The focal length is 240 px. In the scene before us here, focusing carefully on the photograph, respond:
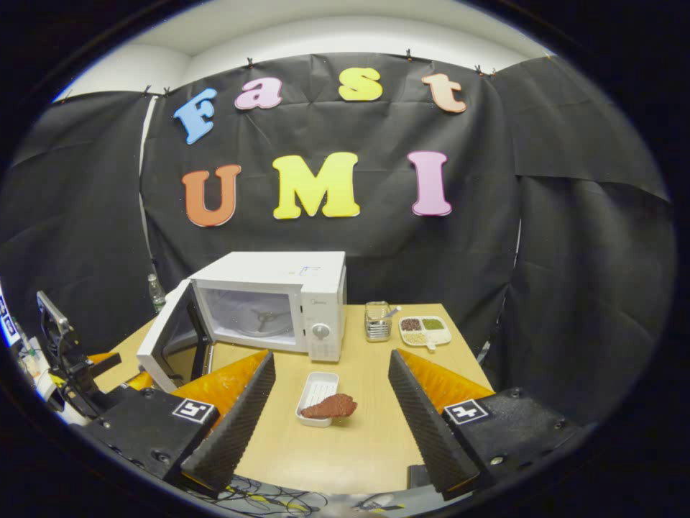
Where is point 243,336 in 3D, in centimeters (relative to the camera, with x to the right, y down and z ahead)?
(-29.5, 25.7, 59.2)

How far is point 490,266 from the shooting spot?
2.958ft

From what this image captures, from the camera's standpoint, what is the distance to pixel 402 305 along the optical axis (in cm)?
86.1

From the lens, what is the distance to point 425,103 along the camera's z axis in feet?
2.448

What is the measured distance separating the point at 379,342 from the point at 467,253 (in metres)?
0.583

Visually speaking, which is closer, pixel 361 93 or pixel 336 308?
pixel 336 308

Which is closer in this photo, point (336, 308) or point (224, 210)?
point (336, 308)

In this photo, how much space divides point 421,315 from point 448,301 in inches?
10.68

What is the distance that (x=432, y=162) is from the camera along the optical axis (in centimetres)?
81.5

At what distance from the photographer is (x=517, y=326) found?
2.587ft

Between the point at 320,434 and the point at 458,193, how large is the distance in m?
1.013

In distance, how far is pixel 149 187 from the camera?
83.5cm

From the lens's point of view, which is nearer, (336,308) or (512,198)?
(336,308)

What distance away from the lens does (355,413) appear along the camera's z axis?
384 mm

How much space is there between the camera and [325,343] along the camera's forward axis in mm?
528

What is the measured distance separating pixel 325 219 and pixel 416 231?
0.372m

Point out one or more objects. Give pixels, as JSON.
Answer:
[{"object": "wooden table", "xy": [359, 439]}]

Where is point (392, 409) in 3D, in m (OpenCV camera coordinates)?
(0.111, 0.367, 0.391)
